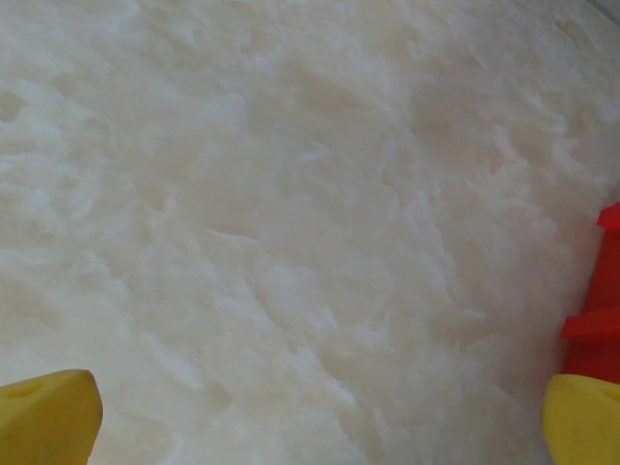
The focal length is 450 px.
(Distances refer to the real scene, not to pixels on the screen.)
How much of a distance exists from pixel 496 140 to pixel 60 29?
9.84 inches

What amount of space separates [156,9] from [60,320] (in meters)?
0.160

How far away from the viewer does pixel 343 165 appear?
0.235 m

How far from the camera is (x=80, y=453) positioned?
0.292 ft

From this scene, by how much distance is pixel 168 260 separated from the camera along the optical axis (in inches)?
7.34

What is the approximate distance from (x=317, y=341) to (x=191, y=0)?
189mm

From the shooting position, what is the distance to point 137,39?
218 mm

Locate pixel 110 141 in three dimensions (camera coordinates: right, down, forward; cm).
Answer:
(-8.7, -4.0, 19.5)

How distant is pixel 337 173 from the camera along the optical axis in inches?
9.12

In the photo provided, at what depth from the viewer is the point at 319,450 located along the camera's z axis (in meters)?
0.181

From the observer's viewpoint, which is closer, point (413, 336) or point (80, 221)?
point (80, 221)

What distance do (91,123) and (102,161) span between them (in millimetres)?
19

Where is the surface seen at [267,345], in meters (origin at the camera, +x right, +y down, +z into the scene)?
(-0.018, 0.048, 0.189)

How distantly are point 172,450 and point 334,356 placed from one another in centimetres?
7.4

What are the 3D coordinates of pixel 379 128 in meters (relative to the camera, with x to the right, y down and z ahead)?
(0.040, -0.059, 0.252)

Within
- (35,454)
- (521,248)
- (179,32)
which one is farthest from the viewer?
(521,248)

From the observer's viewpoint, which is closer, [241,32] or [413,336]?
[413,336]

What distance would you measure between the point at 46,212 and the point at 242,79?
113 millimetres

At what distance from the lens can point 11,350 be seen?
0.157 meters

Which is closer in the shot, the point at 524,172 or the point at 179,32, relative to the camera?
the point at 179,32

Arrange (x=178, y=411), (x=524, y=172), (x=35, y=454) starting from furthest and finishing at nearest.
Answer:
(x=524, y=172) > (x=178, y=411) > (x=35, y=454)

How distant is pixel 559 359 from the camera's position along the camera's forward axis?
9.48 inches

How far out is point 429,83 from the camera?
28.0 centimetres
